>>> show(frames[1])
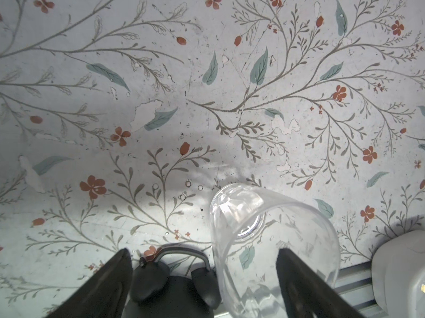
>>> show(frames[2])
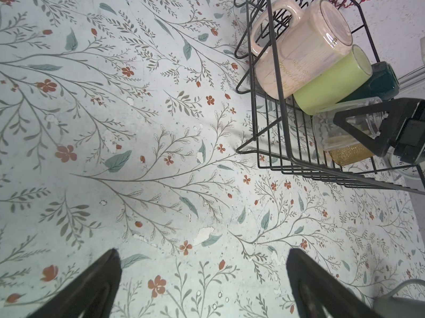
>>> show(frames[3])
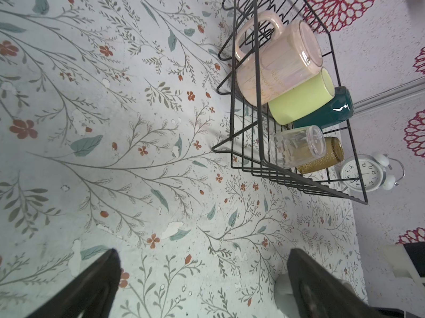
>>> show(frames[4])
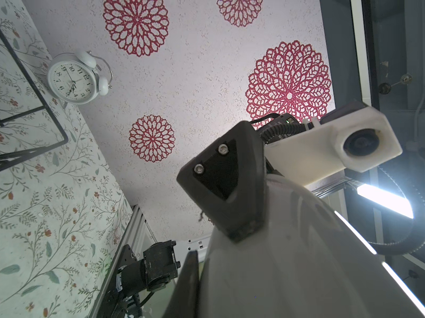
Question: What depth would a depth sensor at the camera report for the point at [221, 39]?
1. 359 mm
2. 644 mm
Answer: 2. 644 mm

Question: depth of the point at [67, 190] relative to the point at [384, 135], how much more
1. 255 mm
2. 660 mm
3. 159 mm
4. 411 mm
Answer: 1. 255 mm

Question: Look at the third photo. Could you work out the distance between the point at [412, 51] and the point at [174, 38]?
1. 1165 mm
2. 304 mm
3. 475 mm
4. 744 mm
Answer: 4. 744 mm

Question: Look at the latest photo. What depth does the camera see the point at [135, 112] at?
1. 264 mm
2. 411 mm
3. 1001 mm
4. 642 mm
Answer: 4. 642 mm

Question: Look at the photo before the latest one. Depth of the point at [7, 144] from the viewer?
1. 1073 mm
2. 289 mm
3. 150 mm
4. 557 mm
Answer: 3. 150 mm

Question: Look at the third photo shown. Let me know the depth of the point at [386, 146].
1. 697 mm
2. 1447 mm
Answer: 1. 697 mm

